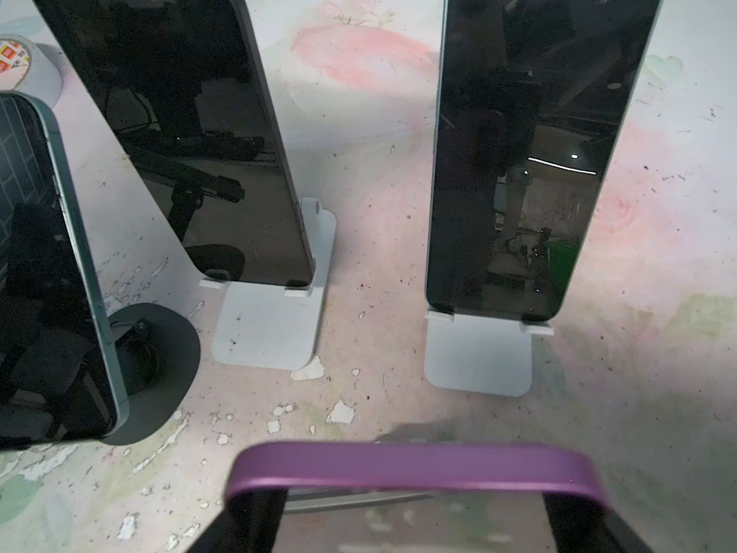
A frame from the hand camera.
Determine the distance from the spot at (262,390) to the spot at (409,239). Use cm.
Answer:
13.8 cm
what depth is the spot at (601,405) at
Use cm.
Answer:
21.7 cm
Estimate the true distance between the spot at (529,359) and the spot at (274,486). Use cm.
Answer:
20.0 cm
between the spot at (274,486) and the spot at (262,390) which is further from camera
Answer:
the spot at (262,390)
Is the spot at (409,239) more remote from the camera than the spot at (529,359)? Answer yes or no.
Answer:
yes
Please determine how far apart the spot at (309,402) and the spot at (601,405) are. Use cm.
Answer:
18.2 cm
